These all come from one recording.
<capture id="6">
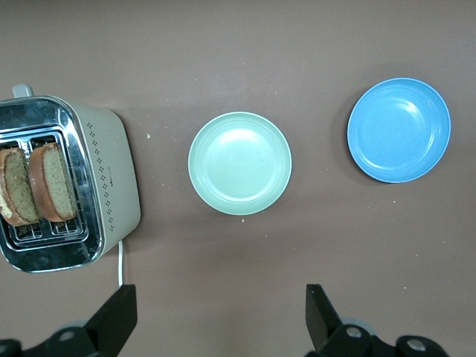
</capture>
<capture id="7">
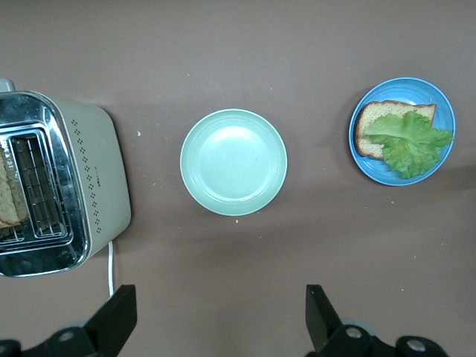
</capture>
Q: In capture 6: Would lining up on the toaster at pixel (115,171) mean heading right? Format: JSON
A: {"value": false}
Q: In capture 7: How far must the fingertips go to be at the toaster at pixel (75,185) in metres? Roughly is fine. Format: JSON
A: {"value_m": 0.31}
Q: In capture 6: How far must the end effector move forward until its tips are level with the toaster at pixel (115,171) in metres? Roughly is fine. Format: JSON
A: {"value_m": 0.32}
